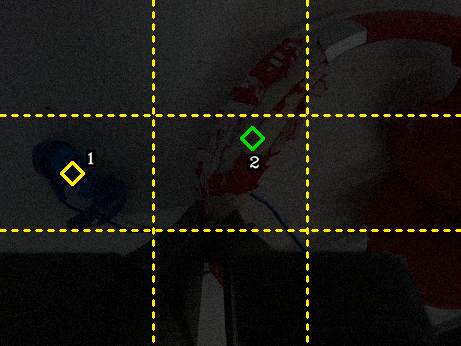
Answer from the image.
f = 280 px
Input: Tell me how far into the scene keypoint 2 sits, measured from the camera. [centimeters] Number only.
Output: 10.5
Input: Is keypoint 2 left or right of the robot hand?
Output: right
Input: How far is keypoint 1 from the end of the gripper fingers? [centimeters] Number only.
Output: 7.0
